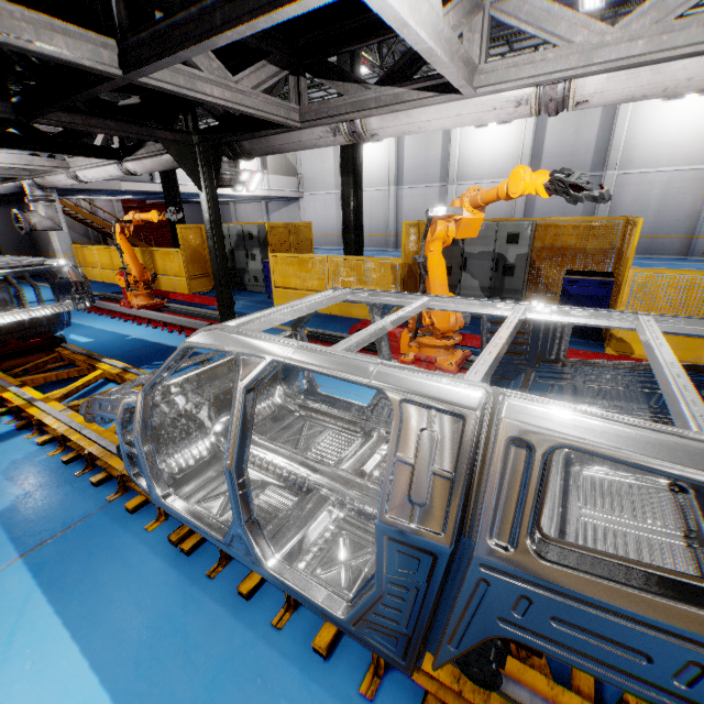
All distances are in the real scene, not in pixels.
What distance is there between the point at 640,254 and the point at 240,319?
894 inches

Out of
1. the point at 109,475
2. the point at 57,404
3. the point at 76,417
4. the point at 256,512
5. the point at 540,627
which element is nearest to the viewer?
the point at 540,627

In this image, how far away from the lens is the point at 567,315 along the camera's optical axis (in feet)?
6.98

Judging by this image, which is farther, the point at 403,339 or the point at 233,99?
the point at 403,339

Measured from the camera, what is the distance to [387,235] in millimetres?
24797

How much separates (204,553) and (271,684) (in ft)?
3.54

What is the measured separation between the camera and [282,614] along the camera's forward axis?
2283 millimetres

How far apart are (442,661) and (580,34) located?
413 centimetres

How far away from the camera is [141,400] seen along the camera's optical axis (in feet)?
7.55

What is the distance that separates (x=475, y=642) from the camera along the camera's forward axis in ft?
4.19

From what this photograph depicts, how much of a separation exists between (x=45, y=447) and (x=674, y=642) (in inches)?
213

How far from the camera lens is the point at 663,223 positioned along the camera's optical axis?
17.2 metres

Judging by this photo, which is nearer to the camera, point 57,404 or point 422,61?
point 422,61

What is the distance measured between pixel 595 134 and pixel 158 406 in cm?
2302

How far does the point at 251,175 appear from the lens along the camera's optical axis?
23.1 meters

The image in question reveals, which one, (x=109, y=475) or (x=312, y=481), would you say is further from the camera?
(x=109, y=475)

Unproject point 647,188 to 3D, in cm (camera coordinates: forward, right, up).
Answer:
(1716, 1440, 796)

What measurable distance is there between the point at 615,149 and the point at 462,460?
22.7 metres

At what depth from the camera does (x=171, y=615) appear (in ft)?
7.56

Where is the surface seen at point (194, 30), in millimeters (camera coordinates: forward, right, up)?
(2152, -965, 1967)

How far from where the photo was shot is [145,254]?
508 inches

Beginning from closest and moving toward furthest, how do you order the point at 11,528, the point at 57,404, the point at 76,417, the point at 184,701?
the point at 184,701 < the point at 11,528 < the point at 76,417 < the point at 57,404

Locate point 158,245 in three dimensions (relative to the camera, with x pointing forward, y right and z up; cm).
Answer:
(3078, -1688, 928)
